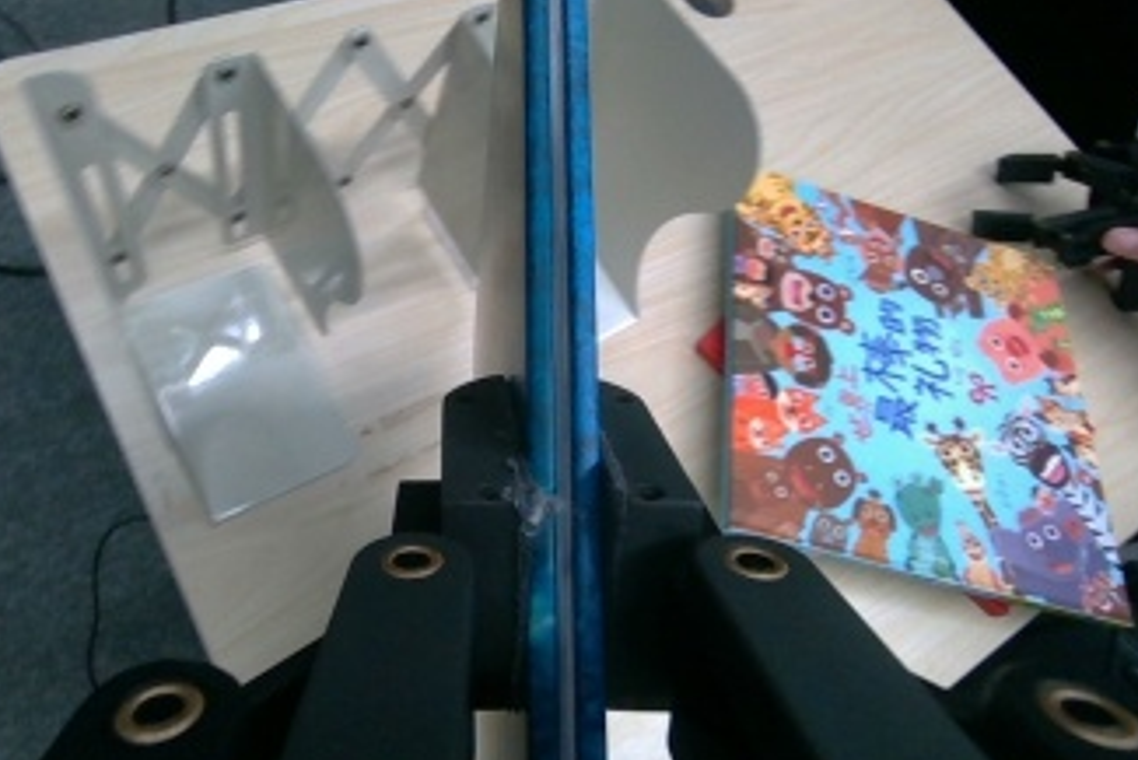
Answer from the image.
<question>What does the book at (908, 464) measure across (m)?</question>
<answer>About 0.261 meters</answer>
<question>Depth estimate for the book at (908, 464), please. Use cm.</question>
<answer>About 45.3 centimeters</answer>
